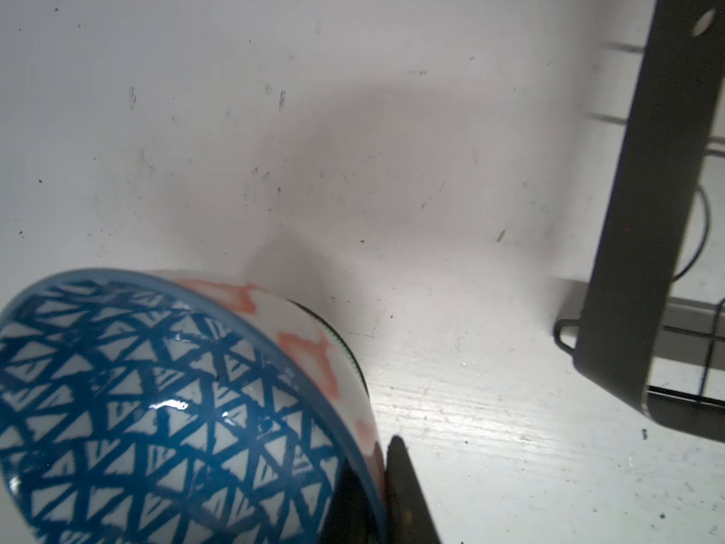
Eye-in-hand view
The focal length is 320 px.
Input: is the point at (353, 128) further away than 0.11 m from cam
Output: yes
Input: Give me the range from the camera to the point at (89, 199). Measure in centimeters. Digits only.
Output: 22.0
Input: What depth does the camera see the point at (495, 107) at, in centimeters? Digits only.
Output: 18.9
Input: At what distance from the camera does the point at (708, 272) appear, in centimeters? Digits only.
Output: 18.3
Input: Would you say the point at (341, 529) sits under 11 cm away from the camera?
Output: yes
